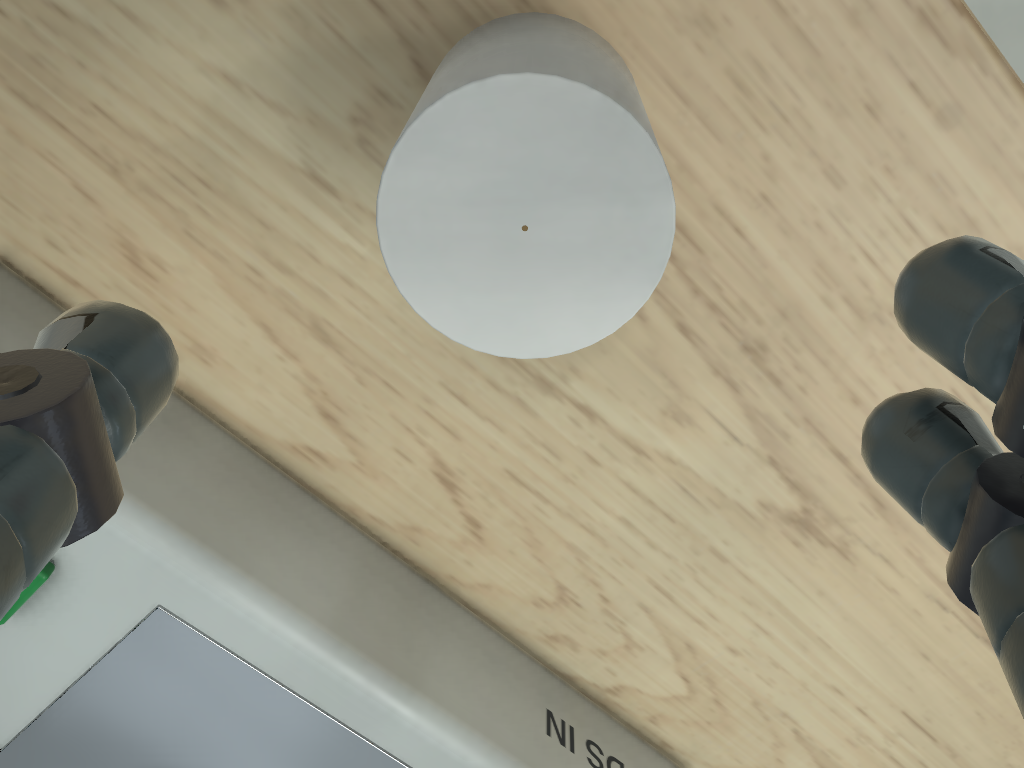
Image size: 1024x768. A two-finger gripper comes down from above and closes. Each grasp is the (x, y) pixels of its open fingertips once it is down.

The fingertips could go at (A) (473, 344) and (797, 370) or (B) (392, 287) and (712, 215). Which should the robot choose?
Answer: B

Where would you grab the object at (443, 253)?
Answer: [[351, 164], [710, 188]]

